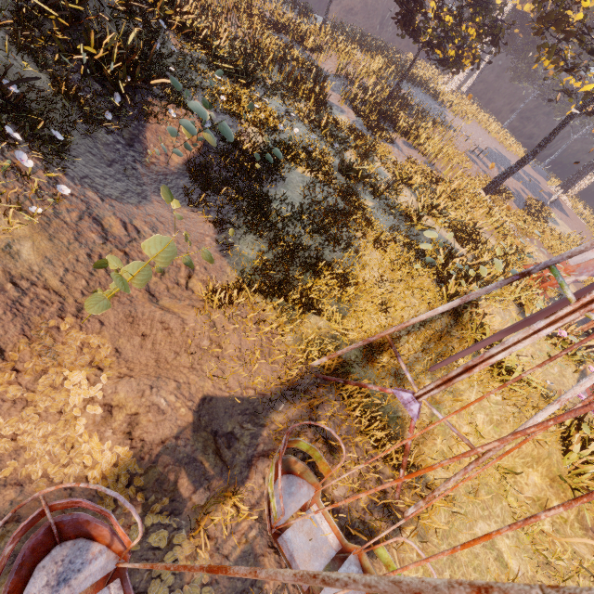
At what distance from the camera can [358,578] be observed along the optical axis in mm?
672

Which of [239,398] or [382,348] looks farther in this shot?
[382,348]

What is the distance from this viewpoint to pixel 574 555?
5.95m

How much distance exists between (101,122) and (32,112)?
1.75 meters

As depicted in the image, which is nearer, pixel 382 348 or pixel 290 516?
pixel 290 516

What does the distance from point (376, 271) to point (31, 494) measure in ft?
30.7

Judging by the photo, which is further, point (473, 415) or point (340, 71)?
point (340, 71)

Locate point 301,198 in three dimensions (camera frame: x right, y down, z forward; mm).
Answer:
(155, -3669, 11023)

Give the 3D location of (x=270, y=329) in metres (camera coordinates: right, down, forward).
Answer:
(-0.54, 0.65, 6.07)

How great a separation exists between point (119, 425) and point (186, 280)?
11.2 feet

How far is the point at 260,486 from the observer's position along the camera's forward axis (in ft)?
15.6

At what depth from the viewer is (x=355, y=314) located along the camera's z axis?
845cm

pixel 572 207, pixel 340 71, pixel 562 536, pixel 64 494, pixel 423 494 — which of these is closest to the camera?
pixel 64 494

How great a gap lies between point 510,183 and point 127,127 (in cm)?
3394

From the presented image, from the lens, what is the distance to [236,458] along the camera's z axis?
15.6ft

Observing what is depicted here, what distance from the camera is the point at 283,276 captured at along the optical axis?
852cm

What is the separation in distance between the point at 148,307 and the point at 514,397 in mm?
8894

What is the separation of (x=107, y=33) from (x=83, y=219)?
6.14m

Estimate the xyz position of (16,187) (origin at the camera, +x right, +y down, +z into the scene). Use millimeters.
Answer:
(-4612, -1807, 4879)

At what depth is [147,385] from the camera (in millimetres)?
4586

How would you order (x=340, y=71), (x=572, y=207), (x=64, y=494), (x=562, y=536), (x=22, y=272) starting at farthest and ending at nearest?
1. (x=572, y=207)
2. (x=340, y=71)
3. (x=562, y=536)
4. (x=22, y=272)
5. (x=64, y=494)

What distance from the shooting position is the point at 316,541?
14.1 feet

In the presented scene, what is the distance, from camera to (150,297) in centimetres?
617
